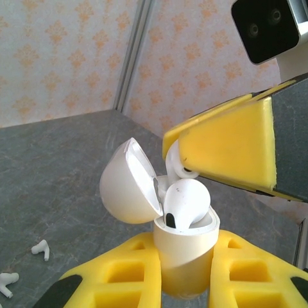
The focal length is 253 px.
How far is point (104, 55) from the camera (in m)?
0.776
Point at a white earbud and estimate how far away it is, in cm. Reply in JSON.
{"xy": [185, 204], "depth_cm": 7.6}
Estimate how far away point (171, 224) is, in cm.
7.4
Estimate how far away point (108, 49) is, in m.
0.772
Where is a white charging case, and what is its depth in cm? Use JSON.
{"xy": [181, 250], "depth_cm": 7.2}
